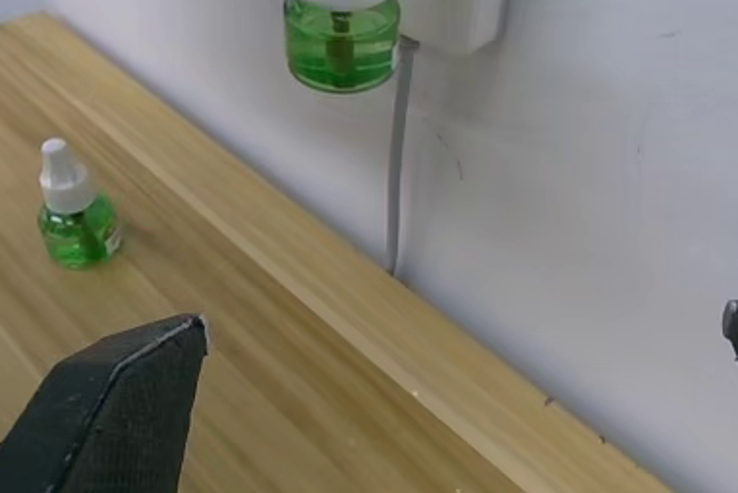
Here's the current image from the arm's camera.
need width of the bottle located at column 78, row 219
about 4.0 centimetres
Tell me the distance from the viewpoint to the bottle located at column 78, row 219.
about 48.4 centimetres
